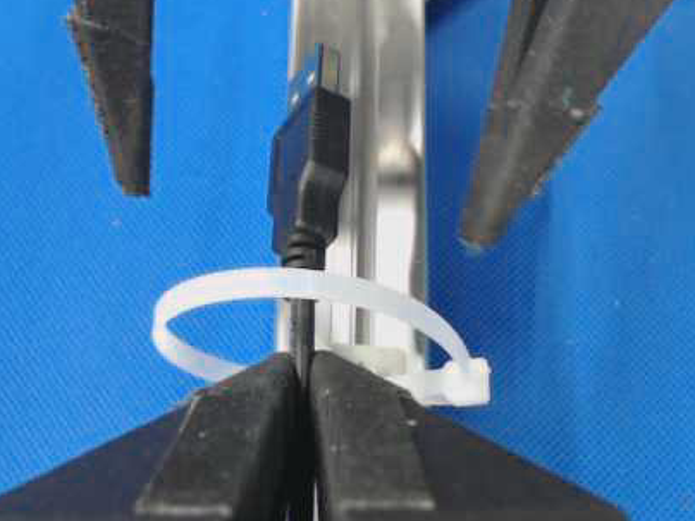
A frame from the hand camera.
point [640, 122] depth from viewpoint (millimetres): 265
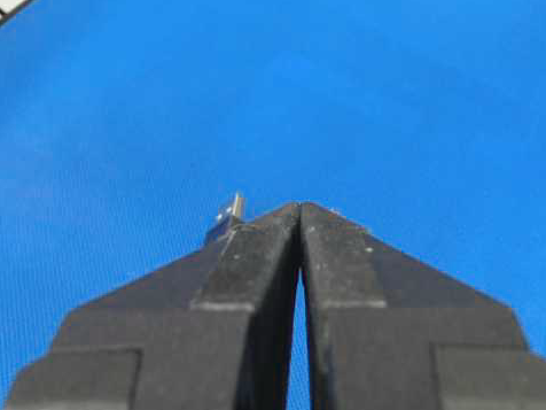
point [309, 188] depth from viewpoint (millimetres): 290
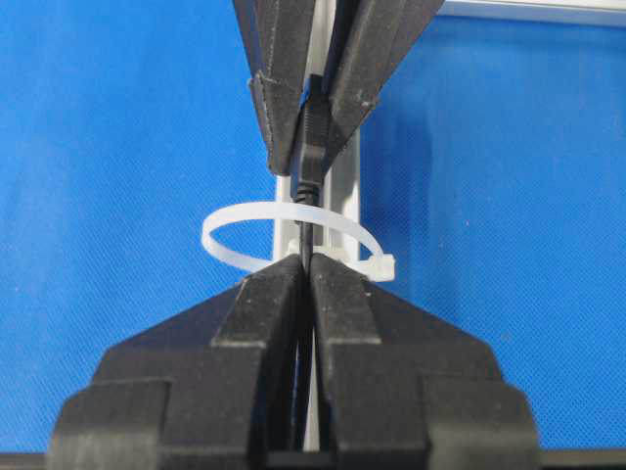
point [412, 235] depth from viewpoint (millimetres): 237
